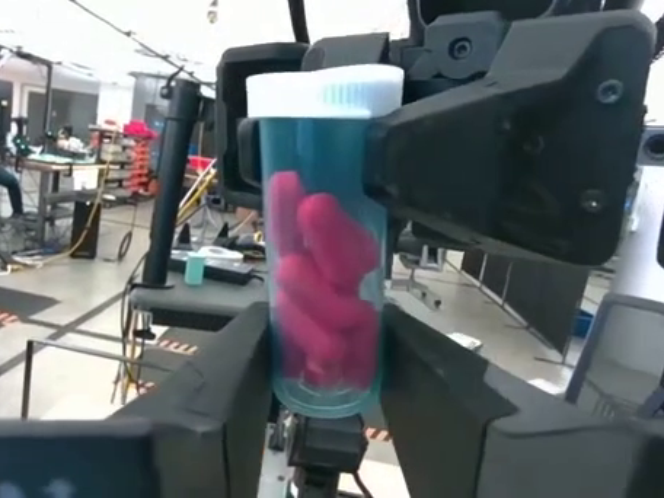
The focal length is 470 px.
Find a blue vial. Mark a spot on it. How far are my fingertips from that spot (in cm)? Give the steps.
Where the fingertips would meet: pixel (324, 322), depth ≈ 11.0 cm
Blue vial: pixel (313, 107), depth ≈ 7.5 cm
Forward = object depth − fingertip depth = 7.5 − 11.0 = -3.5 cm
Right of the fingertips ≈ -0.5 cm
Down from the fingertips ≈ -4.0 cm
Straight-line distance = √(forward² + right² + down²) = √((-3.5)² + (-0.5)² + (-4.0)²) = 5.3 cm
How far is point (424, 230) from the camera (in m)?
0.105
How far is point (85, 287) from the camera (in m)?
3.645
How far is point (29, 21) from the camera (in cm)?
476.4
